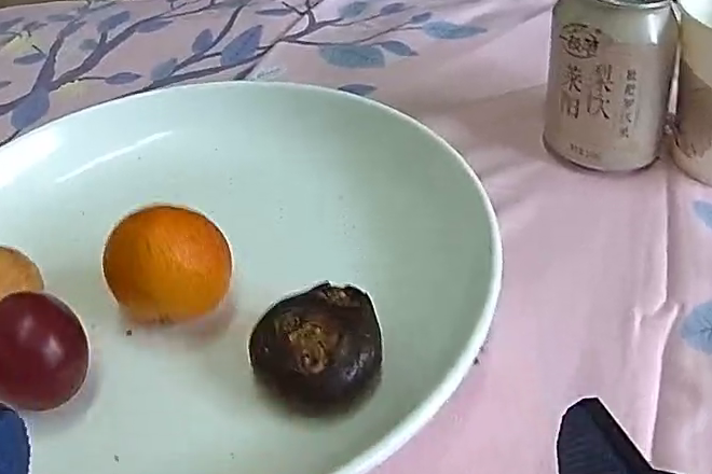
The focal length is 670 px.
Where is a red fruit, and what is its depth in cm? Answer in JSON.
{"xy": [30, 350], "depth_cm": 20.0}
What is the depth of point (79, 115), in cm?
33.8
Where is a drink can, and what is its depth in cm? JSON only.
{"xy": [611, 70], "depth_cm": 27.2}
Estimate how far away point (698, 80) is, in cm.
26.2
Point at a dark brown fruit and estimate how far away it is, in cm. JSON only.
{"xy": [316, 347], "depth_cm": 20.4}
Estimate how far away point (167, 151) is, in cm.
33.6
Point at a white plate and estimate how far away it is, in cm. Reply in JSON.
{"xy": [238, 145], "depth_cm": 33.2}
